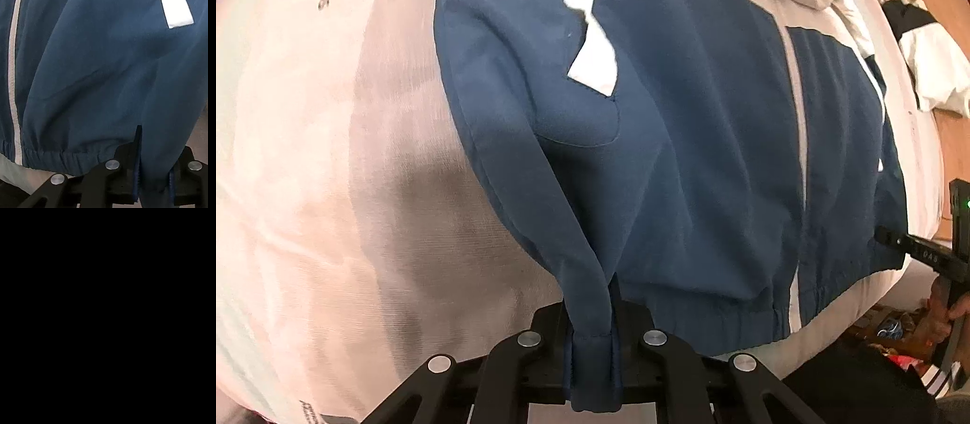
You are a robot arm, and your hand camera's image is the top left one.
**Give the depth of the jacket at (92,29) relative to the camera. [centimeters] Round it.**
Approximately 11 cm.

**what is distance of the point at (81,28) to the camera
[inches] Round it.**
Close to 4 in.

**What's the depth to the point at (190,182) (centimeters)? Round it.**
It's roughly 6 cm from the lens.

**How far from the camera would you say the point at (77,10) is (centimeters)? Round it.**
About 11 cm from the camera.

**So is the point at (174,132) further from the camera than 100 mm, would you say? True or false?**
False.

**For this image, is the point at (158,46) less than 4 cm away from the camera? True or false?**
False.

